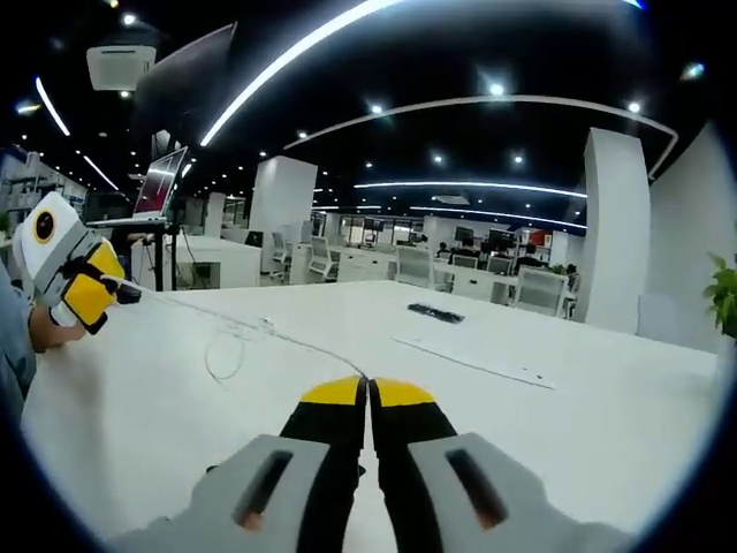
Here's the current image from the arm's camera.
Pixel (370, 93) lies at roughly 2.54m from the camera.
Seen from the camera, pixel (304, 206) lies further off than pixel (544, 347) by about 4.56m.
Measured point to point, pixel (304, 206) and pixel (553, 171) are 5.11m apart.
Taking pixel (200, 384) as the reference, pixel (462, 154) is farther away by 3.61m.
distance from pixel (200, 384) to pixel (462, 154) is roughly 4.68m
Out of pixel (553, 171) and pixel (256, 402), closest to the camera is pixel (256, 402).
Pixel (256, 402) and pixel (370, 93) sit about 3.42m from each other.
